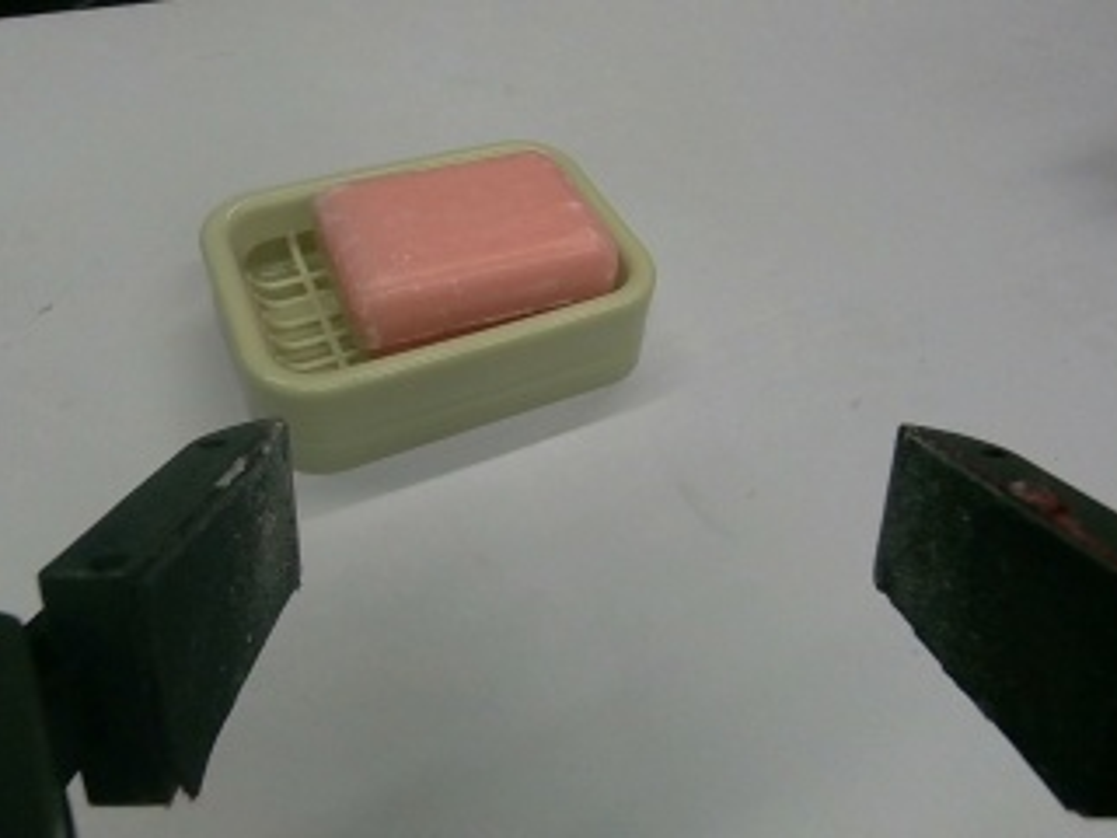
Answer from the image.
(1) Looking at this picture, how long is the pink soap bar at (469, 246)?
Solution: Judging from the image, the pink soap bar at (469, 246) is about 0.073 meters long.
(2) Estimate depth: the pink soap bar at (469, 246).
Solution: From where the picture was taken, the pink soap bar at (469, 246) is about 0.206 meters away.
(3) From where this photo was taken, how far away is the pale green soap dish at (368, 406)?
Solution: From the viewpoint of this photo, the pale green soap dish at (368, 406) is 0.198 meters away.
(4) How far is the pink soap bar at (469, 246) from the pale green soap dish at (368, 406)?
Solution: The pink soap bar at (469, 246) and the pale green soap dish at (368, 406) are 0.051 meters apart.
